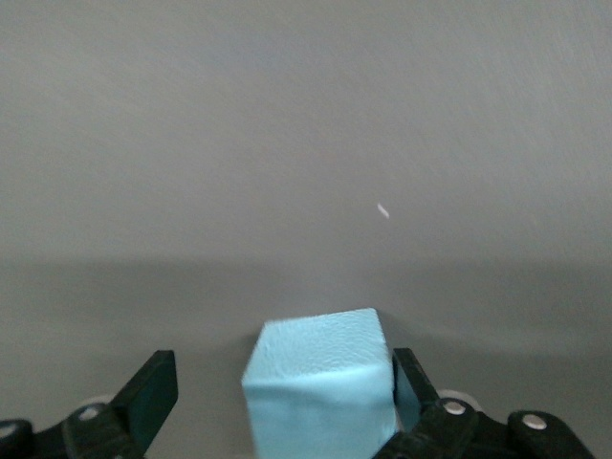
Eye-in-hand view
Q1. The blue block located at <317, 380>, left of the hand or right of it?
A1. right

